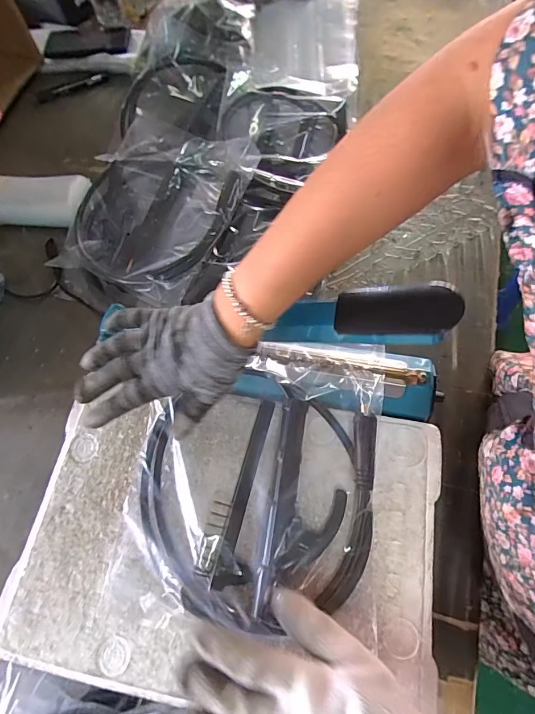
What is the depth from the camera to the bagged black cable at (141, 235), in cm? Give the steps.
Edge pixels: (201, 139), (95, 308)
Actual size parallel to the image plane ≈ 30.3 cm
Apparent size = √((201 − 95)² + (308 − 139)²) = 199 px
Focal length ≈ 400 px
Distance = focal length × actual size ÷ apparent size = 400 × 30.3 ÷ 199 = 60.9 cm
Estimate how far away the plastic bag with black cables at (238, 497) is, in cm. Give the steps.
Edge pixels: (268, 342), (268, 635)
Actual size parallel to the image plane ≈ 29.4 cm
Apparent size = 635 − 342 = 293 px
Distance = focal length × actual size ÷ apparent size = 400 × 29.4 ÷ 293 = 40.1 cm
